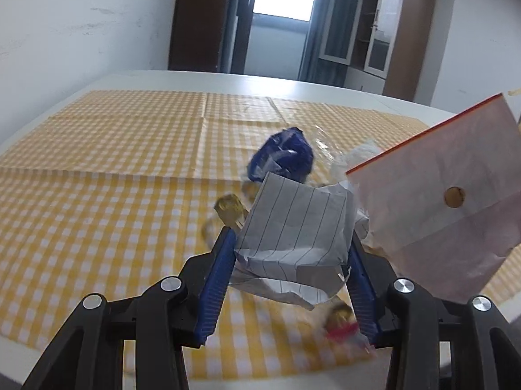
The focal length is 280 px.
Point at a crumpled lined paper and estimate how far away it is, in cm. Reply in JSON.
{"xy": [296, 225], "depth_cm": 10.8}
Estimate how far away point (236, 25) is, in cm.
305.5
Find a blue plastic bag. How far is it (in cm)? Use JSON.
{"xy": [283, 156], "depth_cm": 36.1}
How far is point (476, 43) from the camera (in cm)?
207.0
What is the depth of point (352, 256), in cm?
9.7
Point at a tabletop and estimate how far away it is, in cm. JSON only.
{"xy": [73, 149], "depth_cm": 37.3}
